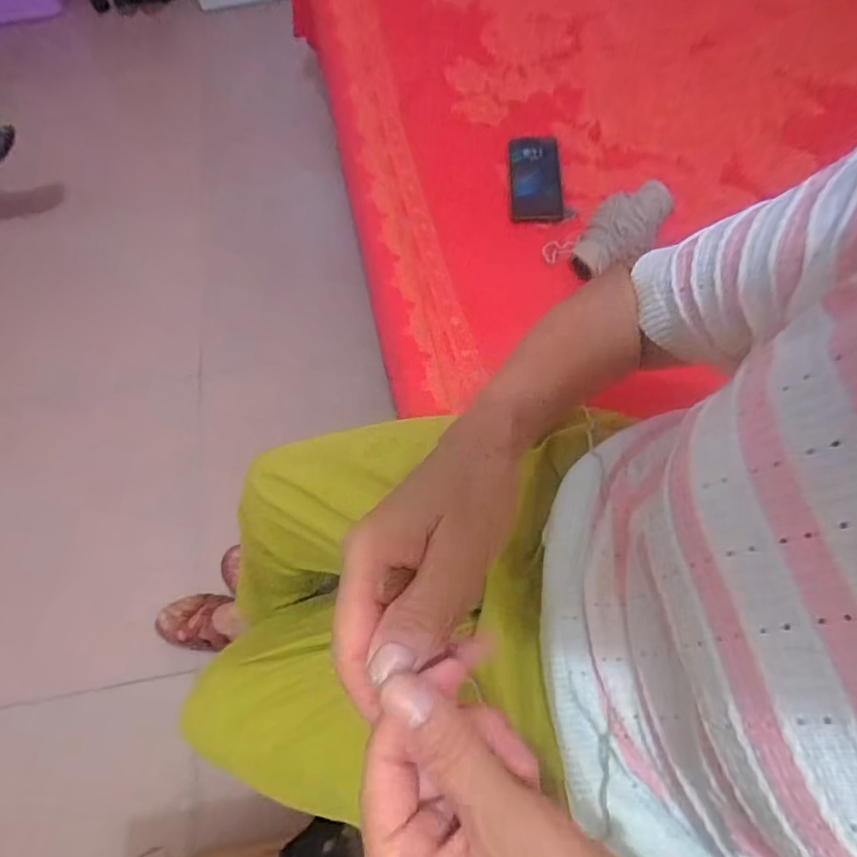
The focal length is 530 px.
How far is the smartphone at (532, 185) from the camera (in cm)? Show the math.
Edges: (534, 136), (538, 223)
Physical span across the view: about 12.9 cm
Apparent span = sqrt((538 - 534)^2 + (223 - 136)^2) = 87 px
Depth = focal length * physical span / apparent span = 530 * 12.9 / 87 = 78.6 cm
